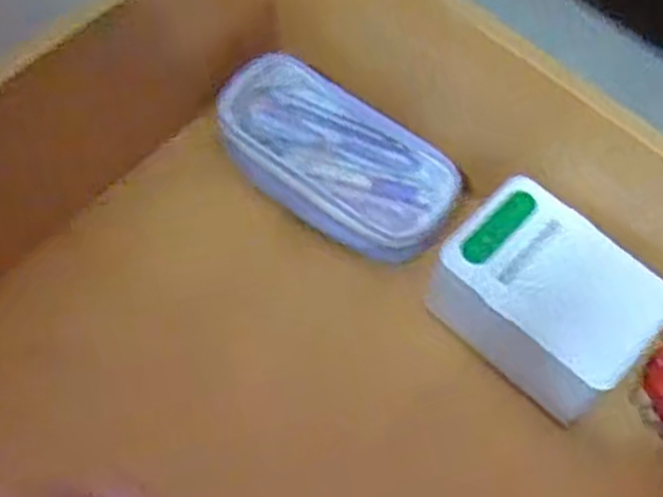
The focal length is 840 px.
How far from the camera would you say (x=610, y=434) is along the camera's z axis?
0.643 m

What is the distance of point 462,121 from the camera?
0.680m

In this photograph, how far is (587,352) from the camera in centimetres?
59.2

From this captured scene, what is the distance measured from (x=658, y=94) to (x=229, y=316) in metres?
0.490

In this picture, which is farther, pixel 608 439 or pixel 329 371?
pixel 329 371

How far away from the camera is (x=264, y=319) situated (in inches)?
29.07

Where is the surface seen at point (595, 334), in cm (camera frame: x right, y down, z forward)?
(18.8, 6.1, 59.7)

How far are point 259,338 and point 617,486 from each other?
31.6cm

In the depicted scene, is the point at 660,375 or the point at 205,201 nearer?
the point at 660,375

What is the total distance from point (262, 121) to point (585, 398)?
1.108 feet

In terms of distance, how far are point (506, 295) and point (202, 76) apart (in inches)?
12.07

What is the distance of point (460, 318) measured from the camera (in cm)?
64.0

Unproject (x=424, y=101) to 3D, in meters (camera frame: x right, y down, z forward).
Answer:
(0.076, -0.120, 0.684)

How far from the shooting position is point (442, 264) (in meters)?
0.613

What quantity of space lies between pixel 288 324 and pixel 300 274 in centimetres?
4.6

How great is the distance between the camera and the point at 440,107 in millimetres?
683

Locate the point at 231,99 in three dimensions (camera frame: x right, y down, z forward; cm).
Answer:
(-8.3, -12.4, 69.8)

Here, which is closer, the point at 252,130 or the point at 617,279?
the point at 617,279

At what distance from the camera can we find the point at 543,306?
0.600 meters

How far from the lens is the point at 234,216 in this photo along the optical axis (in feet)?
2.388

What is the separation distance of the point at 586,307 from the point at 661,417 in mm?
110
